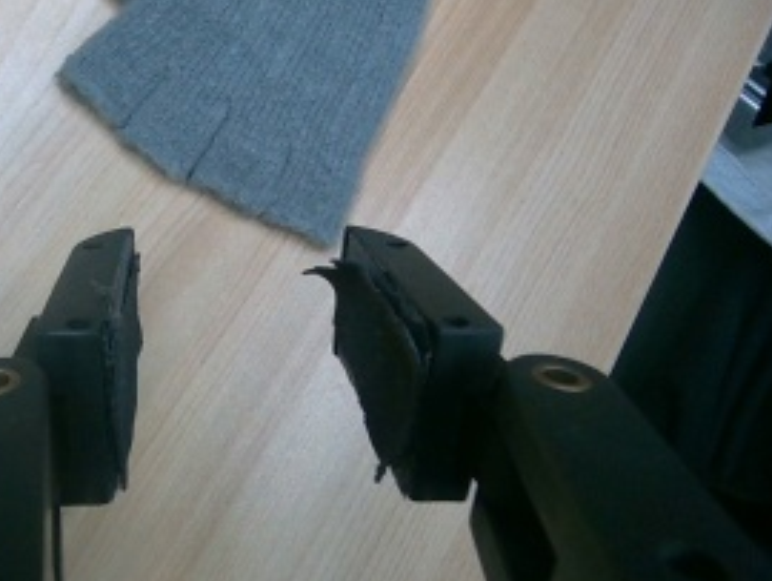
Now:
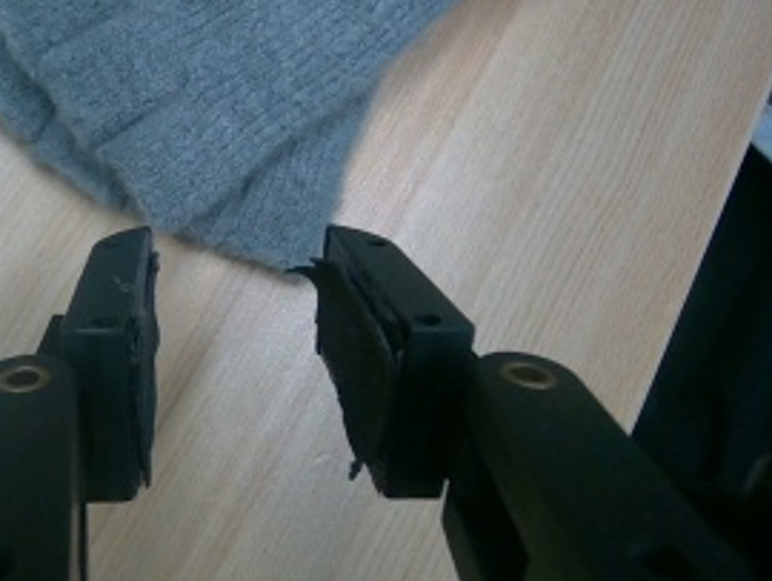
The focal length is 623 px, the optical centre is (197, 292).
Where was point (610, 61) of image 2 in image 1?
[587, 90]
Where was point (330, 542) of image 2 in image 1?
[342, 459]
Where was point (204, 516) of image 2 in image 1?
[240, 428]
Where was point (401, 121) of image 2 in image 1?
[411, 128]
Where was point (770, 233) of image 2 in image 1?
[727, 239]
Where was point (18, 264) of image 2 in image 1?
[104, 220]
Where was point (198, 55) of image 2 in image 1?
[251, 68]
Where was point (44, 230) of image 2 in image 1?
[125, 195]
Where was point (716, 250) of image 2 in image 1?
[679, 250]
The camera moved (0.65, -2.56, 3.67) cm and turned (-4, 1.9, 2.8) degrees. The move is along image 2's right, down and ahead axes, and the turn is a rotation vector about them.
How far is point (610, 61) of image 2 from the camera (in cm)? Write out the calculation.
Same point in image 1: (587, 90)
Lens distortion: small
Without the rotation = (587, 90) rotated by (4, -1.9, -2.8) degrees = (557, 27)
Parallax in x = 557 − 610 = -53 px
Pixels from centre = 557 − 197 = 360 px
Depth = (focal length × move right − pixels from centre × move ahead) / parallax = (623 × 0.65 − 360 × 3.67) / (-53) = (404.95 − 1321.2) / (-53) = -916.25 / (-53) = 17.3 cm
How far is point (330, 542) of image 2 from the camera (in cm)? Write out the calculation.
Same point in image 1: (342, 459)
Lens distortion: small
Without the rotation = (342, 459) rotated by (4, -1.9, -2.8) degrees = (325, 406)
Parallax in y = 406 − 542 = -136 px
Pixels from centre = 406 − 292 = 114 px
Depth = (focal length × move down − pixels from centre × move ahead) / parallax = (623 × (-2.56) − 114 × 3.67) / (-136) = (-1594.88 − 418.38) / (-136) = -2013.26 / (-136) = 14.8 cm
